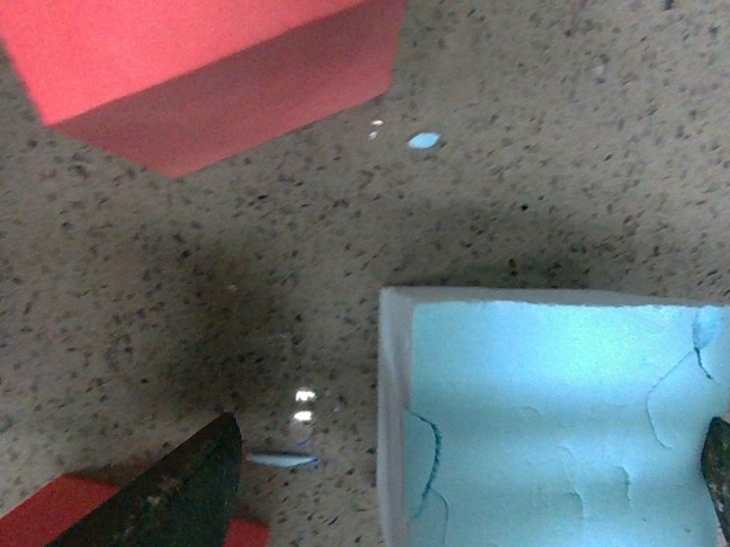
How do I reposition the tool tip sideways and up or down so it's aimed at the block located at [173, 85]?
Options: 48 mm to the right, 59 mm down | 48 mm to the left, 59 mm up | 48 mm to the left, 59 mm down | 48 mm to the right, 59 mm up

48 mm to the left, 59 mm up

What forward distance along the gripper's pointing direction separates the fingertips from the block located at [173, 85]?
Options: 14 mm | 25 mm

14 mm

